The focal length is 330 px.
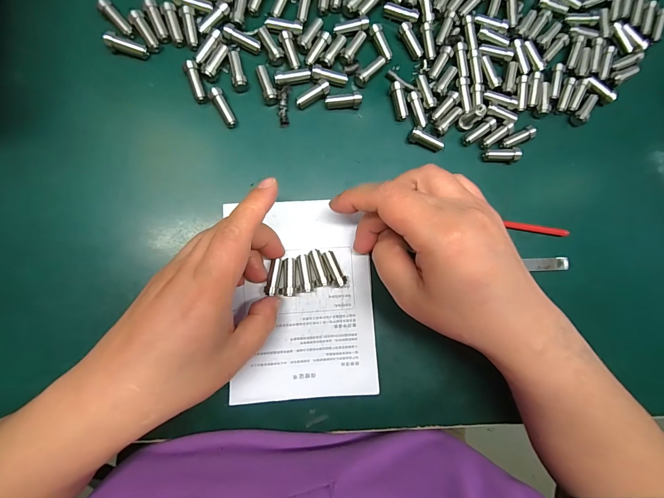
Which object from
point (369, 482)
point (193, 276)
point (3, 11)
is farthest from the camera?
point (3, 11)

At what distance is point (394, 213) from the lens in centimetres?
17.6

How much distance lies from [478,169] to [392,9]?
139 mm

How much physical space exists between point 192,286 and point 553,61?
320 mm

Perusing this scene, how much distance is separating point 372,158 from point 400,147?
0.92 inches

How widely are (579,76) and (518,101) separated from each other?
0.060 meters

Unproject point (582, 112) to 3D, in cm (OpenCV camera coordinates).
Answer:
(20.3, -11.0, 26.8)

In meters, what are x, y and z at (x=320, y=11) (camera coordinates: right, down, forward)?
(-0.009, -0.180, 0.252)

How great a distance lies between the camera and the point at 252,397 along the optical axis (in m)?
0.229

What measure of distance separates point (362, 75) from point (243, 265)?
0.556 ft

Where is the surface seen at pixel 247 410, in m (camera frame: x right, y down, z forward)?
(-0.060, 0.113, 0.233)

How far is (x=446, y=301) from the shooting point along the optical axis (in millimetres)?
177

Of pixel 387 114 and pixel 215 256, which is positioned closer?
pixel 215 256

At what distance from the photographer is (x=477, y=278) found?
0.559 ft

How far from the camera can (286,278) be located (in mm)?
233

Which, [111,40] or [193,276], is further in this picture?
[111,40]

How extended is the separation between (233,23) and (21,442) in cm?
28.2

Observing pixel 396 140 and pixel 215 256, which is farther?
pixel 396 140

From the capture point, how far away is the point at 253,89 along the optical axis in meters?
0.246

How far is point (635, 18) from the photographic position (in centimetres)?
28.3

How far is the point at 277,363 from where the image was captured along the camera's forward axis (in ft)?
0.768

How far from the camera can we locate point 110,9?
0.756ft

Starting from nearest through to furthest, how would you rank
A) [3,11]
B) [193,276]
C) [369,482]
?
1. [193,276]
2. [369,482]
3. [3,11]
